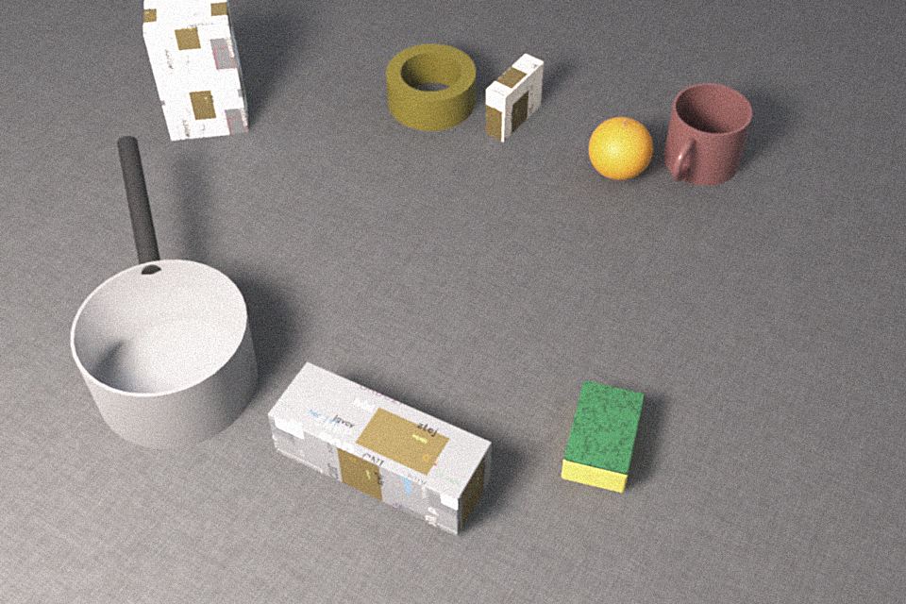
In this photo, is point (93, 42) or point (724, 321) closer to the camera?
point (724, 321)

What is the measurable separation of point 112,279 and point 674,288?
0.599 metres

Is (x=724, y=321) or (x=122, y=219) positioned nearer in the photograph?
(x=724, y=321)

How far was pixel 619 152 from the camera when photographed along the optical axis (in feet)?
4.345

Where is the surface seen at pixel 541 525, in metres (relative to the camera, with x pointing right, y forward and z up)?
(0.083, 1.082, -0.211)

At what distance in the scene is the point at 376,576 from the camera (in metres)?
1.050

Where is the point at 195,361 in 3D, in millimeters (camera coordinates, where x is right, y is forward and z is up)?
(-270, 1202, -63)

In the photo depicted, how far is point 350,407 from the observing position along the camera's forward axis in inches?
42.79

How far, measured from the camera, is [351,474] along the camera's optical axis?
1.088 m

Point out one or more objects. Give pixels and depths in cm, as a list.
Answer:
- pot (164, 339): 122.1 cm

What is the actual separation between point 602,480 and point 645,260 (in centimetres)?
30.4

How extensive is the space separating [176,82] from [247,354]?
404mm

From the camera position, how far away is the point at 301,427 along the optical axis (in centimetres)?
107.3

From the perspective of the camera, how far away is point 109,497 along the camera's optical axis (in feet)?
3.620

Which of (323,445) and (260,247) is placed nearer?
(323,445)

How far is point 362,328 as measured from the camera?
1.233 metres

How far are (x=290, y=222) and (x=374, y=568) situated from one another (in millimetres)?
455

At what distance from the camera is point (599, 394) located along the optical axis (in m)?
1.130
